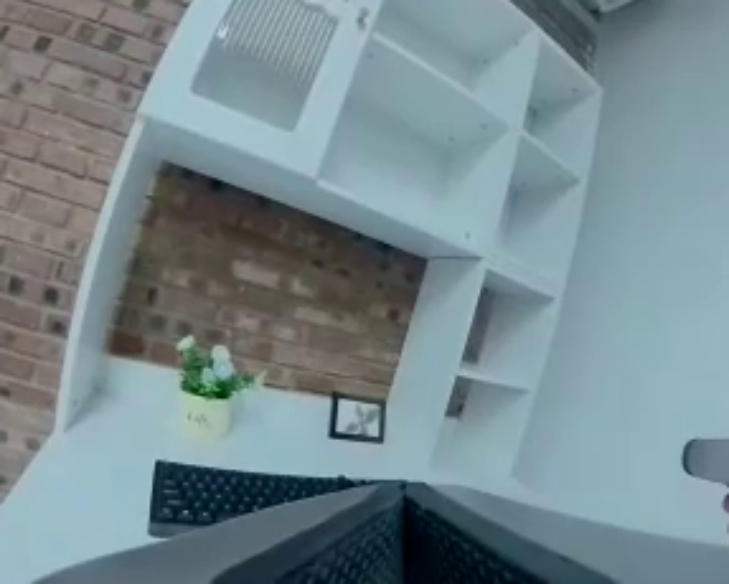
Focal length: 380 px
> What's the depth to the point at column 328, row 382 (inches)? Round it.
It's about 40 inches away.
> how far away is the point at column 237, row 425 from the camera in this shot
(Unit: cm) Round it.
Estimated at 80 centimeters.
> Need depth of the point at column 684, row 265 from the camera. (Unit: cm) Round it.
Close to 91 centimeters.
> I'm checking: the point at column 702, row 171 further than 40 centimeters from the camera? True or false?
True
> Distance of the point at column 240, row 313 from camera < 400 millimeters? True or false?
False
